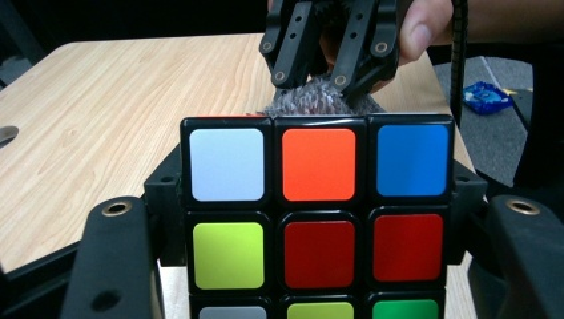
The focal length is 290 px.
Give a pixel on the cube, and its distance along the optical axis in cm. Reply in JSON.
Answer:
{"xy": [319, 219], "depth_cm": 7.1}

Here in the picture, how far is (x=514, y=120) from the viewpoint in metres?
1.142

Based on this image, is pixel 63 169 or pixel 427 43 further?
pixel 63 169

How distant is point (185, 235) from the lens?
72 millimetres

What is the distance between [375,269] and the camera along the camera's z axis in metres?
0.073

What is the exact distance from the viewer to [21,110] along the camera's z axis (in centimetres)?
37.8

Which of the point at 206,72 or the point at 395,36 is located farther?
the point at 206,72

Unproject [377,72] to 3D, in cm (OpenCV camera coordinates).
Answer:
(4.5, -4.1, 13.5)

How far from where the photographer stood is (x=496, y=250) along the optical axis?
0.062 m

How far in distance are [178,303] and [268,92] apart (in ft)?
0.795

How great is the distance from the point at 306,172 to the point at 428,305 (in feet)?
0.151

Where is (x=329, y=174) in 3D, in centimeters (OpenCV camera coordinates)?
(1.1, 0.4, 7.0)

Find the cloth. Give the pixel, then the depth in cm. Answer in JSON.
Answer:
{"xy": [313, 103], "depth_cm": 12.6}

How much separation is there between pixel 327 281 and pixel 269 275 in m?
0.015

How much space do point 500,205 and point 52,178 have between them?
1.175 ft

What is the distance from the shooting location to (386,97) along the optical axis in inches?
12.57

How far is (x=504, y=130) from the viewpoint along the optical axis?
110.8 cm

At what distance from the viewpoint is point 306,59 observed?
0.511 feet

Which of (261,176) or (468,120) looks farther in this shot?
(468,120)
